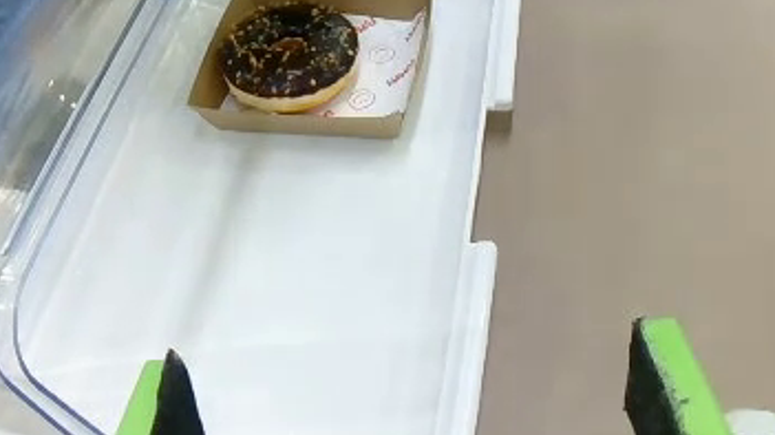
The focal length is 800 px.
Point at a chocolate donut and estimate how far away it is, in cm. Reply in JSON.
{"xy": [292, 51], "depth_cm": 52.6}
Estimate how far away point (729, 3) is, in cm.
54.6
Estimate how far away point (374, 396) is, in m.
0.389
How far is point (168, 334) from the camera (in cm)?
42.8
